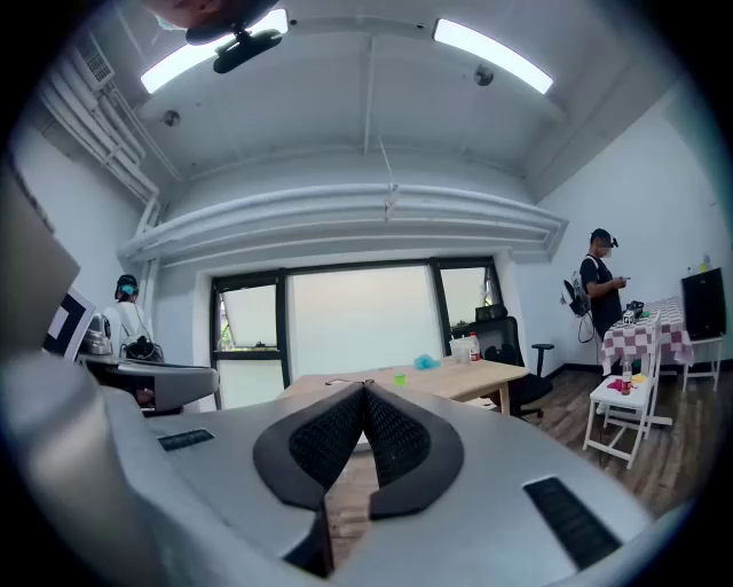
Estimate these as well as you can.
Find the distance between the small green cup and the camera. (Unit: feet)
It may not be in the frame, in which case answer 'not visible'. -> around 2.8 feet
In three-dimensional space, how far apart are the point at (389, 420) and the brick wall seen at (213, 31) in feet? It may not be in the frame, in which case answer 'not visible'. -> not visible
